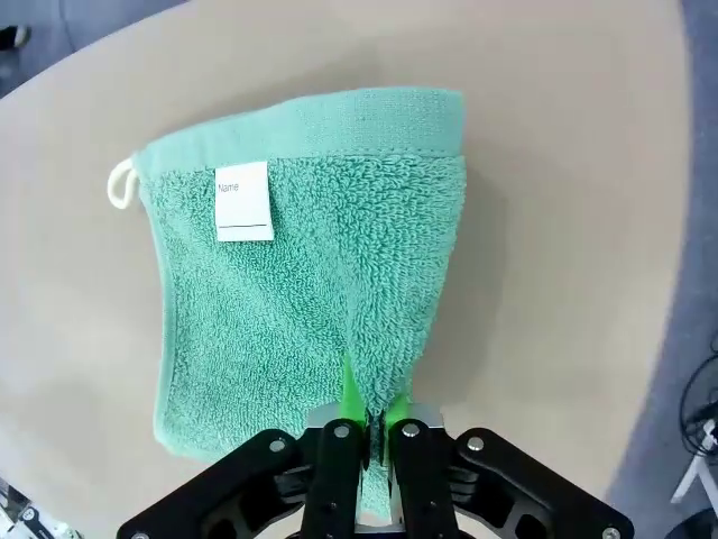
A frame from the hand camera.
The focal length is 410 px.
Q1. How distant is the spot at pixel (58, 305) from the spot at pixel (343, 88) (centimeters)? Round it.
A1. 27 centimetres

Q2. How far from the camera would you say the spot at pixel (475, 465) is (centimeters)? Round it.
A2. 9 centimetres

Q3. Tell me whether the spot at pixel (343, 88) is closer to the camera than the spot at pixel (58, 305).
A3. yes

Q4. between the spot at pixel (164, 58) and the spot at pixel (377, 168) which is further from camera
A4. the spot at pixel (164, 58)

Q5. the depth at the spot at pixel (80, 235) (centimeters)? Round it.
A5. 23 centimetres

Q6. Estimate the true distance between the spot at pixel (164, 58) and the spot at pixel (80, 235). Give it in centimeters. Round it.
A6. 13 centimetres

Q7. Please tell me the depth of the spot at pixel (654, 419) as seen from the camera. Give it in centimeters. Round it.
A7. 19 centimetres

